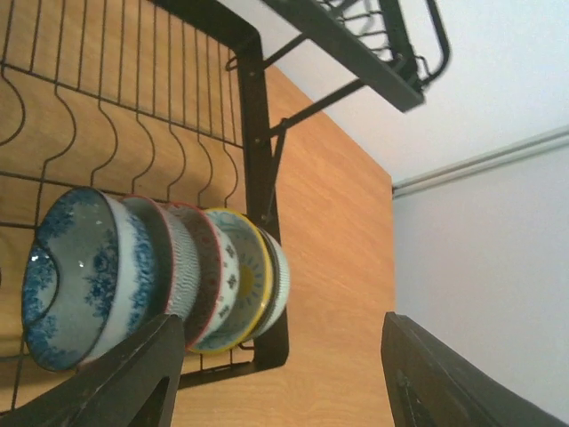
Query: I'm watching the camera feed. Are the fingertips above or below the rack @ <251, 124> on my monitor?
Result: In the frame, the fingertips are below the rack @ <251, 124>.
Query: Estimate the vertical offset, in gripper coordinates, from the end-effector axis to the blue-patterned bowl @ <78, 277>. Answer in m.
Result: In the tool frame, the vertical correction needed to align with the blue-patterned bowl @ <78, 277> is 0.086 m down.
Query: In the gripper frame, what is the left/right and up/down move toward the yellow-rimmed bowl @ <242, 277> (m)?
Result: To line the gripper up with the yellow-rimmed bowl @ <242, 277> in its own frame, it should move 0.034 m left and 0.097 m down.
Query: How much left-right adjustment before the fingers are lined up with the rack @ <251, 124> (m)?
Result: To line the gripper up with the rack @ <251, 124>, it needs to move 0.042 m left.
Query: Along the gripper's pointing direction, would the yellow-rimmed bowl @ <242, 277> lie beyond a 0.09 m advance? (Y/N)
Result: Y
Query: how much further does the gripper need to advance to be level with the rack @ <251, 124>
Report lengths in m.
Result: The gripper's remaining advance to be level with the rack @ <251, 124> is 0.364 m.
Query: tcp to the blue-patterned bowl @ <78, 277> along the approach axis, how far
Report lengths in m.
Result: The approach-axis offset between the TCP and the blue-patterned bowl @ <78, 277> is 0.140 m.
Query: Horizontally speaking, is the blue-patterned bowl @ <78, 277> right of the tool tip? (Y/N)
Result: N
